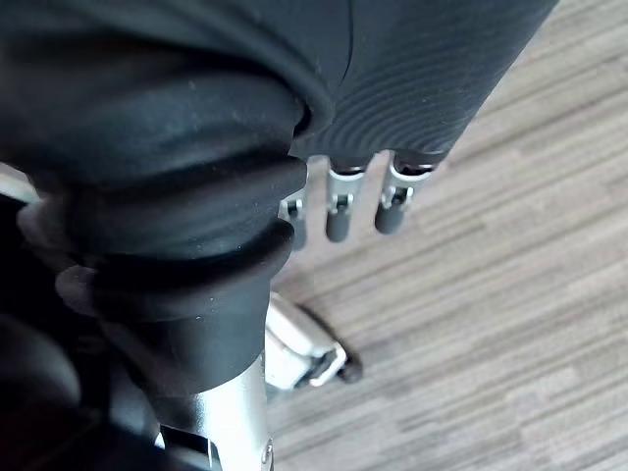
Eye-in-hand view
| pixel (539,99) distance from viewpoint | 59.4 centimetres |
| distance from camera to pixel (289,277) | 58.9 centimetres |
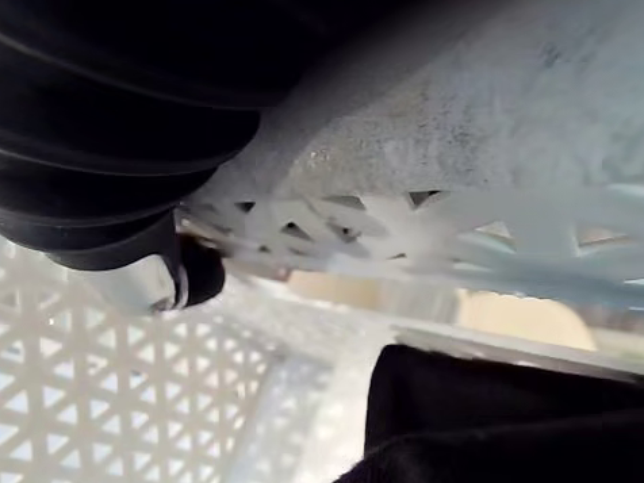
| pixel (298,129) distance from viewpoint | 6.6 centimetres |
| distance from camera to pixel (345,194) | 7.3 centimetres |
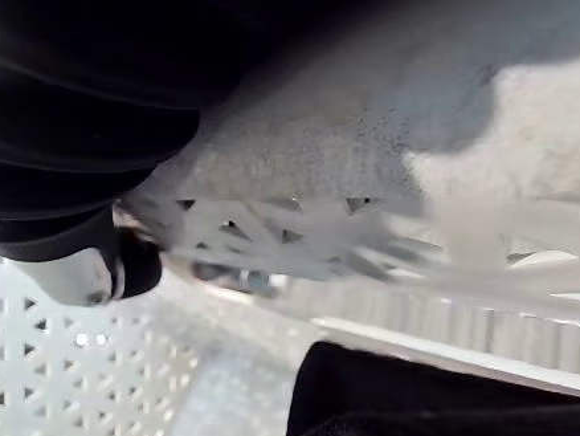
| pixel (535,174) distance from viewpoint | 5.0 centimetres |
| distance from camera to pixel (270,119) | 6.3 centimetres |
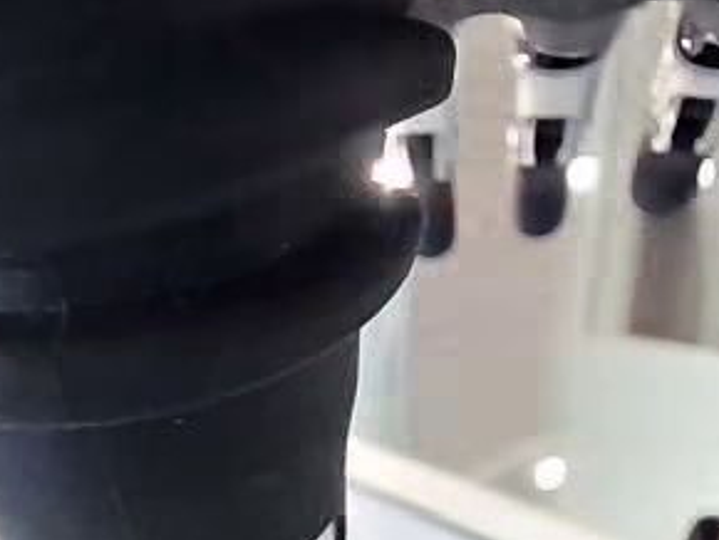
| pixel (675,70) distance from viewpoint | 13.7 centimetres |
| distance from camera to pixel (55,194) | 5.4 centimetres |
